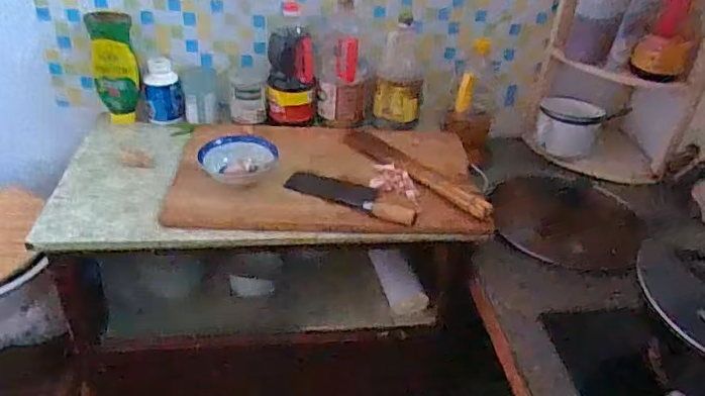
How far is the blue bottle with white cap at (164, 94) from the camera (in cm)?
124.5
